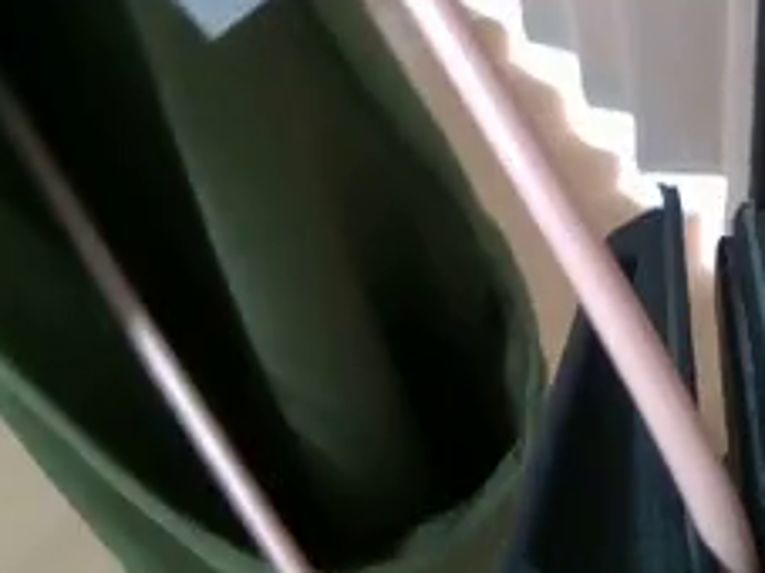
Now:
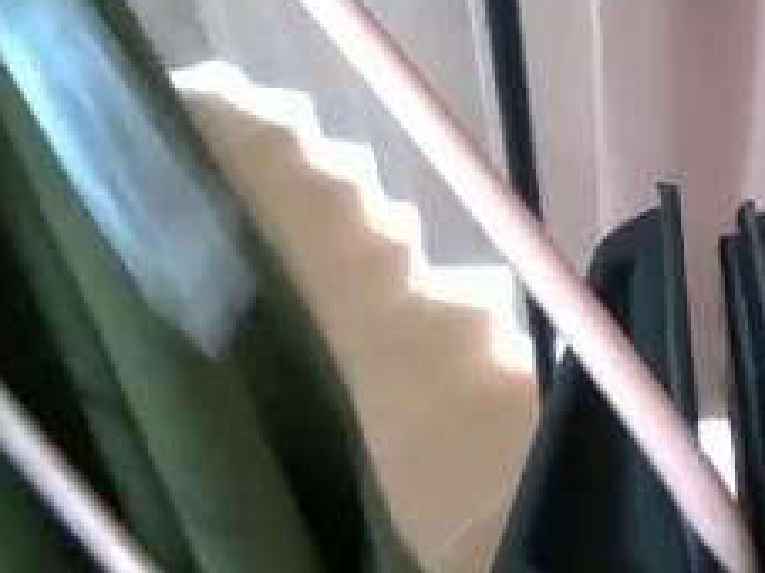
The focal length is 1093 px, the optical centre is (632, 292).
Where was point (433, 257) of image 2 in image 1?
[643, 164]
